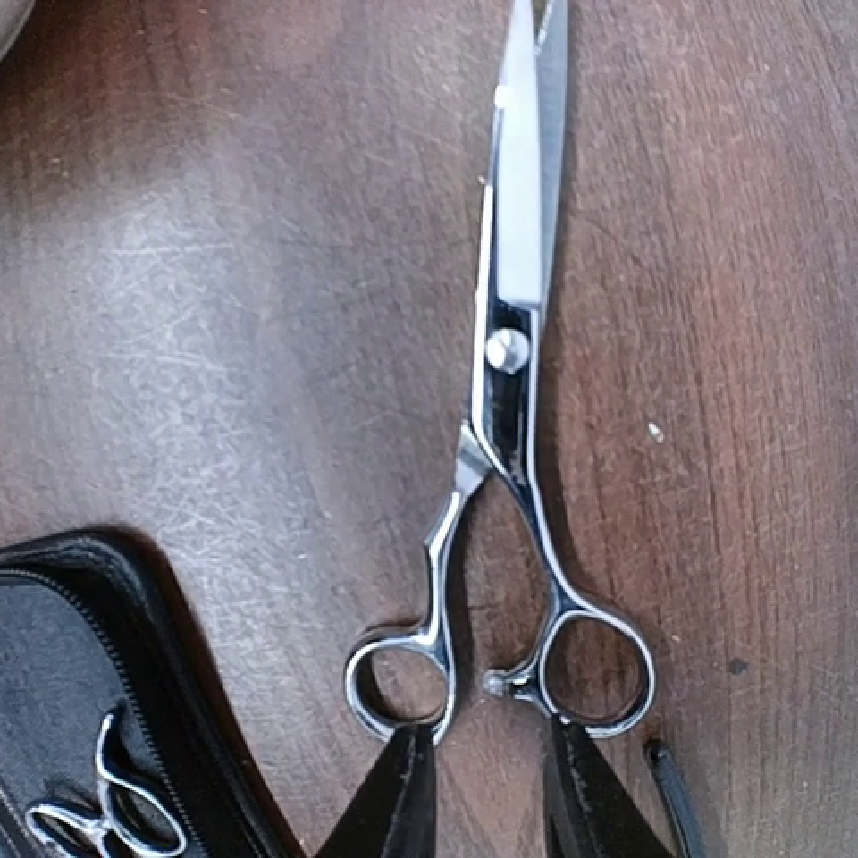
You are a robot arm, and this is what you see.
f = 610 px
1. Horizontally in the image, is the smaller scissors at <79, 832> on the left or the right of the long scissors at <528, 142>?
left
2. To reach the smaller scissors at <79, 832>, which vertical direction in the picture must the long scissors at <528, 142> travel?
down
